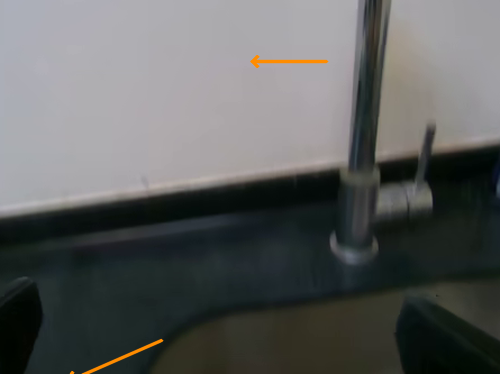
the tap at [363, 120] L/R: right
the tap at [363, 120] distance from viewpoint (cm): 31.2
